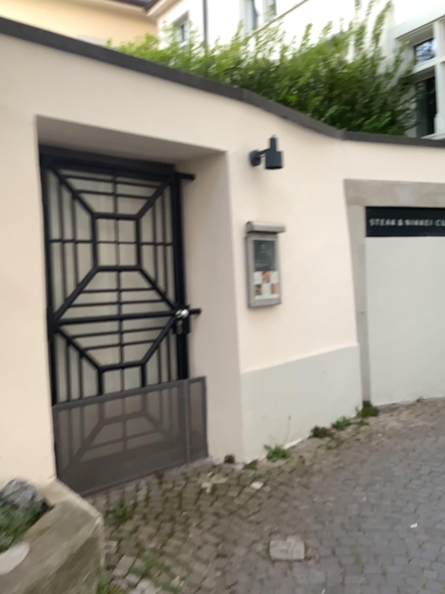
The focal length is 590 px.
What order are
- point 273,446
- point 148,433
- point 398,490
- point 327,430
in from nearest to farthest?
point 398,490, point 148,433, point 273,446, point 327,430

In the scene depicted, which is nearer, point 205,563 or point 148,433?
point 205,563

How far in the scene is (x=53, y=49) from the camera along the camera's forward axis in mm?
2961

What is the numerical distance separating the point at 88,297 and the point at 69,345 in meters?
0.33

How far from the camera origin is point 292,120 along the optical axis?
4727 mm

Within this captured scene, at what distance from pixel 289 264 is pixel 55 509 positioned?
8.79 ft

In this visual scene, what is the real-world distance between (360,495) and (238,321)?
1333mm

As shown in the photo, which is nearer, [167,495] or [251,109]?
[167,495]

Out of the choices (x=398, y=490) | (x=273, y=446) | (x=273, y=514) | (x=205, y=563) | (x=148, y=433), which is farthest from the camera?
(x=273, y=446)

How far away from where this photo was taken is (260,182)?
13.9ft

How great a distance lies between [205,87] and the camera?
380cm

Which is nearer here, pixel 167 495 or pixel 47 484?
pixel 47 484

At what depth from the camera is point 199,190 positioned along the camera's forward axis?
4.07 m

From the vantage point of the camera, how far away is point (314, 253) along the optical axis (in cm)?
482

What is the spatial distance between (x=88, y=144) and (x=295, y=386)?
231 cm

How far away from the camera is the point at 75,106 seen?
305 cm

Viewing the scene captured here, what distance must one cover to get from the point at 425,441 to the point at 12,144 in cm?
349

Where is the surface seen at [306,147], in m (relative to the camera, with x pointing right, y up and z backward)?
(0.69, 1.24, -4.88)

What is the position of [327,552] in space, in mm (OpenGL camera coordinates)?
(508, -1233, -2826)

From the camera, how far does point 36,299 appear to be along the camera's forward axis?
2920 millimetres

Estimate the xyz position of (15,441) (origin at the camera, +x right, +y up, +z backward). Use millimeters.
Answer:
(-981, -681, -2753)

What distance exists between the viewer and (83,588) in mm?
2247

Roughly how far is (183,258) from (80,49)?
160 centimetres
